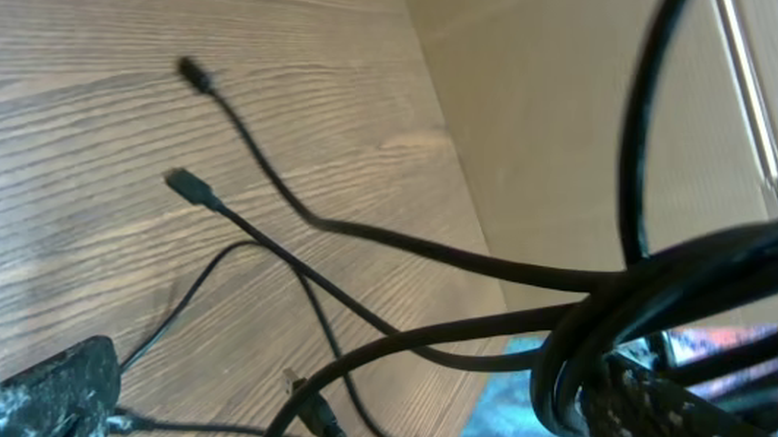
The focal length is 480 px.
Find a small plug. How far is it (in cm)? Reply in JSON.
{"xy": [184, 183], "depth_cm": 40.8}
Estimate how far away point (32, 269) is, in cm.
30.3
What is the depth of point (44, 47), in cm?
34.1
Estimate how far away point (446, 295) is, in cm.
72.9
